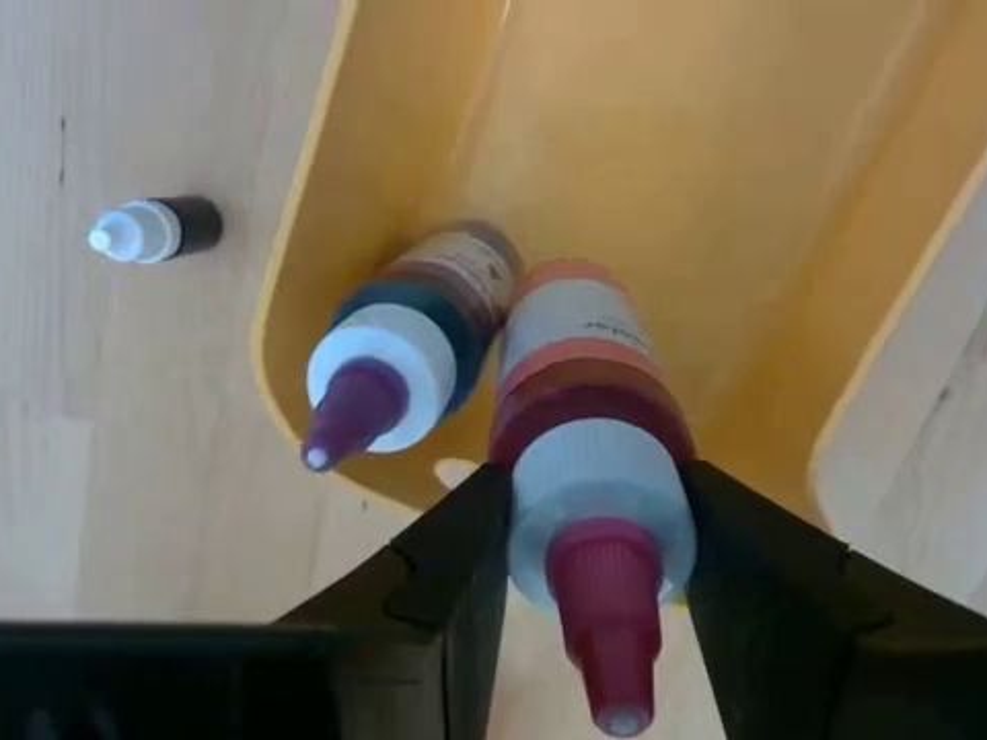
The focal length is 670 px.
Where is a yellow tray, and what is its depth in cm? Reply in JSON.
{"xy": [733, 144], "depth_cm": 20.1}
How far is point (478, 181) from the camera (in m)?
0.210
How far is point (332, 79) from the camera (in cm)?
12.9
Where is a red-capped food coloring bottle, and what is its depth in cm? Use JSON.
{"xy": [591, 432], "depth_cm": 9.8}
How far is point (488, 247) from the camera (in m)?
0.190
